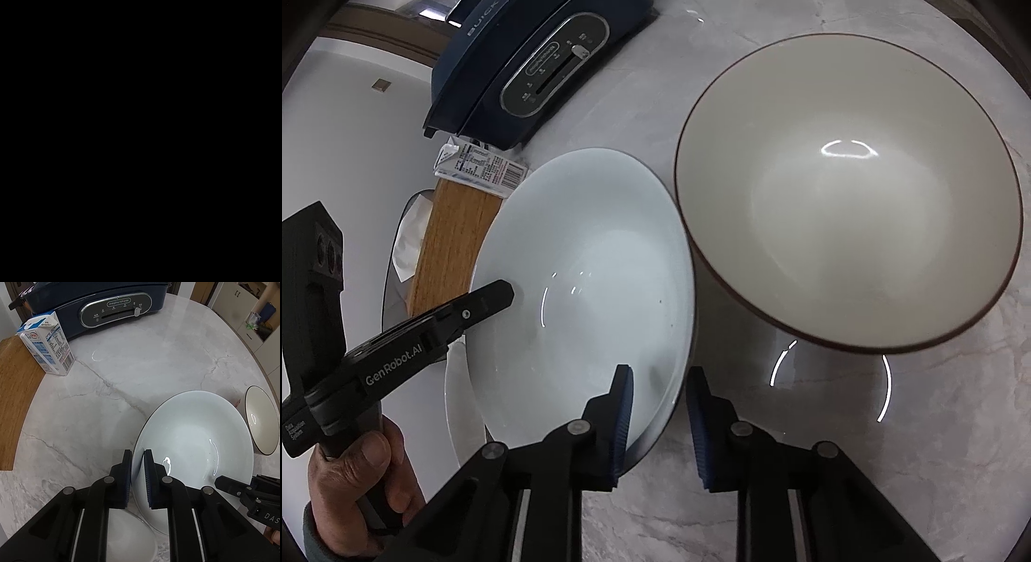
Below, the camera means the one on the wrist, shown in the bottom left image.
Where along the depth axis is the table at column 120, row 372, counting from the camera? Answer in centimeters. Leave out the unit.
22.2
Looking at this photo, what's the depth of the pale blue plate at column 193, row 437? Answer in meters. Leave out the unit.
0.164
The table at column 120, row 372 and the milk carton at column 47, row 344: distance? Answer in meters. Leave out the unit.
0.135
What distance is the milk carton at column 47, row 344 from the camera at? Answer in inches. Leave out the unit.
5.1
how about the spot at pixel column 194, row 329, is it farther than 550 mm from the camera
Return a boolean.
False
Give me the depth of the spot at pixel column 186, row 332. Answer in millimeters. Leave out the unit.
278
